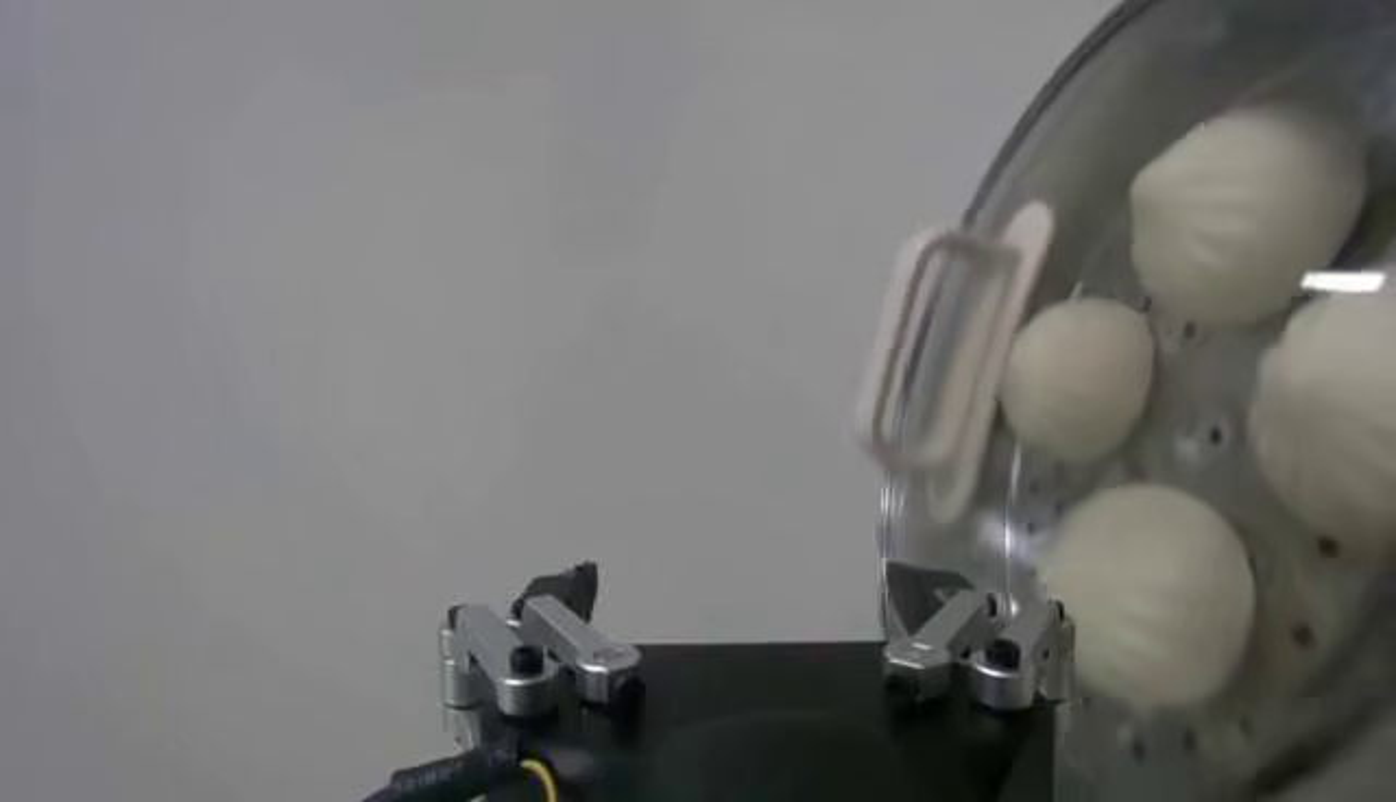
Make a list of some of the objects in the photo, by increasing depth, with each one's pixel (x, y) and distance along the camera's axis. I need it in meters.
white steamed bun: [1157, 585], 0.243 m
white steamed bun: [1226, 223], 0.246 m
white steamed bun: [1076, 380], 0.316 m
clear steamer pot: [1048, 221], 0.343 m

